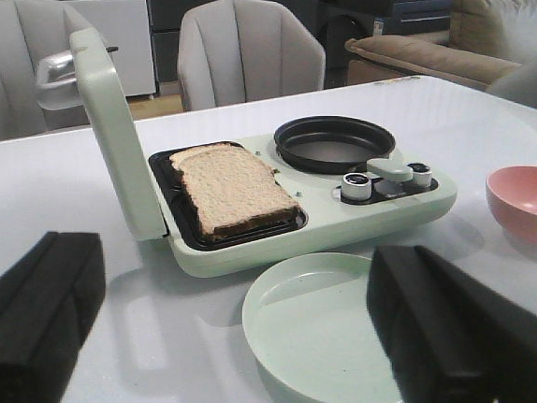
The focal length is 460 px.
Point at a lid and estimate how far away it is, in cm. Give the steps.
Pixel: (99, 85)
Edges: (97, 141), (135, 128)
Span in pixels = √((135 - 97)² + (141 - 128)²) = 40 px
True span ≈ 3.2 cm
Depth = focal length · true span / span in pixels = 460 · 3.2 / 40 = 36.8 cm
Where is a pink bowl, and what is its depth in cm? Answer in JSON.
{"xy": [511, 185], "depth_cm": 58.4}
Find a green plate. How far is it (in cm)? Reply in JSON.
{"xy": [309, 330], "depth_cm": 42.4}
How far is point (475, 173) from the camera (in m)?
0.703
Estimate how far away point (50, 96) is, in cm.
38.4
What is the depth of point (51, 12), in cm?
162.8
